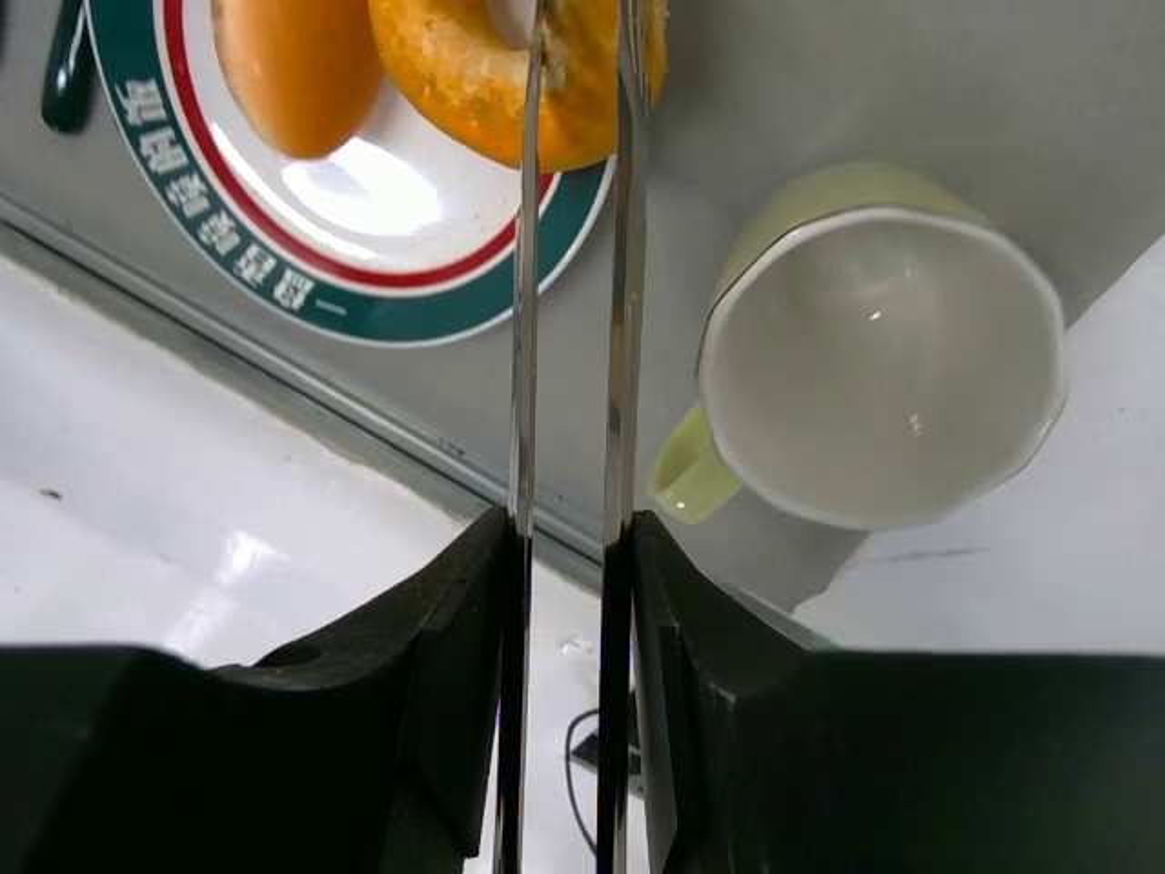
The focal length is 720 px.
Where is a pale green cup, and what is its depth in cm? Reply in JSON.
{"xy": [867, 396], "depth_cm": 17.9}
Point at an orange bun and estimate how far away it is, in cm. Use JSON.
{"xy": [301, 68], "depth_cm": 22.4}
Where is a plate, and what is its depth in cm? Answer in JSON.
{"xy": [377, 241], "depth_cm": 29.0}
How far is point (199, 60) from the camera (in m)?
0.268
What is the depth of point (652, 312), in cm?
28.4
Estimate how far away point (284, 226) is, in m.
0.292
